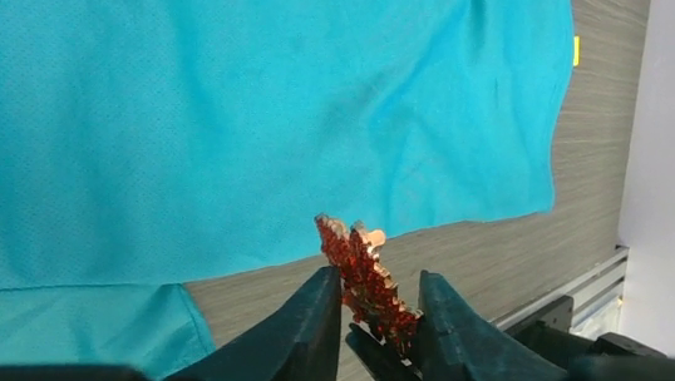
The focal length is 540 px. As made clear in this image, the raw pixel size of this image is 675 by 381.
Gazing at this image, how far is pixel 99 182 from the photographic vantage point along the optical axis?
20.6 cm

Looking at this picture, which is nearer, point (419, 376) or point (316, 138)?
point (419, 376)

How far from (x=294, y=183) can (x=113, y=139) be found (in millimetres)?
86

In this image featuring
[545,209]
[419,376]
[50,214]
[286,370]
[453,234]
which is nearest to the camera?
[286,370]

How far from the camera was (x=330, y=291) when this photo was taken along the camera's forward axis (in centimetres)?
12.6

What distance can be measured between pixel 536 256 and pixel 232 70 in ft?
1.222

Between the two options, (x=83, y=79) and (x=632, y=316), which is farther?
(x=632, y=316)

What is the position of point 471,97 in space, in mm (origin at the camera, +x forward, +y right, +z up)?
(371, 93, 64)

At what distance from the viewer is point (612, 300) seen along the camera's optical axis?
2.273 ft

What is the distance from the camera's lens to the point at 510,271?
1.538 ft

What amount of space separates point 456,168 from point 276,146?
0.506 feet

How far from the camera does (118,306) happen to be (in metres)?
0.215

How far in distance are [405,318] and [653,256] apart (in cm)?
68.0

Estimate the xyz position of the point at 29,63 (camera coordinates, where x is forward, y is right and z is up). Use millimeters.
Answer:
(187, -99, 41)

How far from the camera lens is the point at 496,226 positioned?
1.436ft

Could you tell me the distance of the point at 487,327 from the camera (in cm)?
9.8

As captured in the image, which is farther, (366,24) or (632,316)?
(632,316)

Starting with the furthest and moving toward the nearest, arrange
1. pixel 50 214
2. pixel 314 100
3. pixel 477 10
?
pixel 477 10
pixel 314 100
pixel 50 214

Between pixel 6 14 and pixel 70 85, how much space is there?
27 millimetres

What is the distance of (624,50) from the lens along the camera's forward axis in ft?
1.932

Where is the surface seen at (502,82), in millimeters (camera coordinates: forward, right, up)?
(392, 122, 80)

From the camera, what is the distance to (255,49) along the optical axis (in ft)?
0.813

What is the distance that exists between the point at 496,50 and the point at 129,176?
0.878ft
